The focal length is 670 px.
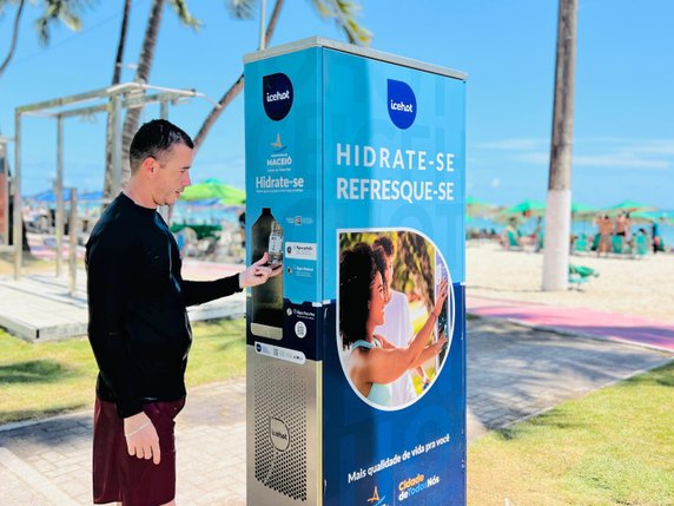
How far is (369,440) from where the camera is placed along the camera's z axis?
3.13m

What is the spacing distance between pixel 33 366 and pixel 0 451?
7.76 feet

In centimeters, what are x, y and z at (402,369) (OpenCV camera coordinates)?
(32, 57, 329)

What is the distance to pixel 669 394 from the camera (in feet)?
20.3

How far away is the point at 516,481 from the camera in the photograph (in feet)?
13.7

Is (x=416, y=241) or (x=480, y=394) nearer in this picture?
(x=416, y=241)

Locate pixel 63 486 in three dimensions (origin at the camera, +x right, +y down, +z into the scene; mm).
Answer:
(-1672, 1424, 4051)

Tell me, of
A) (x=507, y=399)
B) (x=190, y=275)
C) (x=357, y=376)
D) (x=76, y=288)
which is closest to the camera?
(x=357, y=376)

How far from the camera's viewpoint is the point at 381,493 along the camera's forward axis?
3.19m

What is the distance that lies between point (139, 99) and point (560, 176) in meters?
9.13

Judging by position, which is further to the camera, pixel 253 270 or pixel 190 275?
pixel 190 275

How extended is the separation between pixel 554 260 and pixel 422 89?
12019 mm

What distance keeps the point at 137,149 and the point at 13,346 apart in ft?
19.3

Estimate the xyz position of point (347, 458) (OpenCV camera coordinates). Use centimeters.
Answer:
(4, 93, 302)

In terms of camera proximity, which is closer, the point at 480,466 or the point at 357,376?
the point at 357,376

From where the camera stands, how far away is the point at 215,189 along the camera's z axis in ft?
90.6

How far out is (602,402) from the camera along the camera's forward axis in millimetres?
5885

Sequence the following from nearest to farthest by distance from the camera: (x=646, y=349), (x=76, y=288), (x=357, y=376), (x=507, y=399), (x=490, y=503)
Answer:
(x=357, y=376), (x=490, y=503), (x=507, y=399), (x=646, y=349), (x=76, y=288)

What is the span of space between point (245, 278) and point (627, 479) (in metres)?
2.84

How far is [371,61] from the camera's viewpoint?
3.03 m

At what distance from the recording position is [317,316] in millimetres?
2862

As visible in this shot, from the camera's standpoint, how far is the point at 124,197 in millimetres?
2602

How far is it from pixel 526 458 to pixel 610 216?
1418 inches
